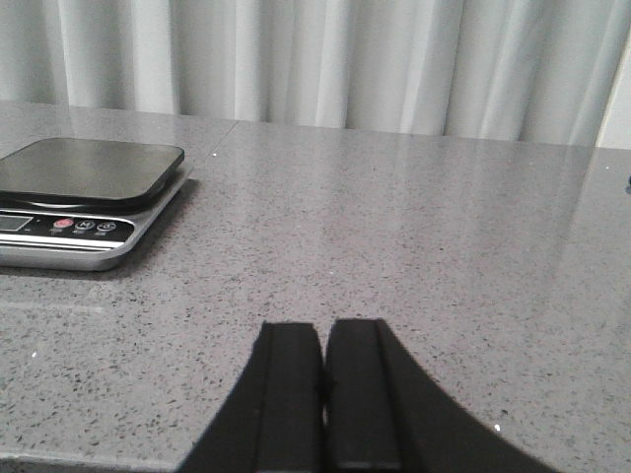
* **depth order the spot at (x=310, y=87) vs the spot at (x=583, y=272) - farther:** The spot at (x=310, y=87)
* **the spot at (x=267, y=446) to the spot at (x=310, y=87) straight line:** 0.740 m
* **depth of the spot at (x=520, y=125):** 0.777 m
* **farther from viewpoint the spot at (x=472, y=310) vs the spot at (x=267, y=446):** The spot at (x=472, y=310)
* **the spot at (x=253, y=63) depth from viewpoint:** 0.748 m
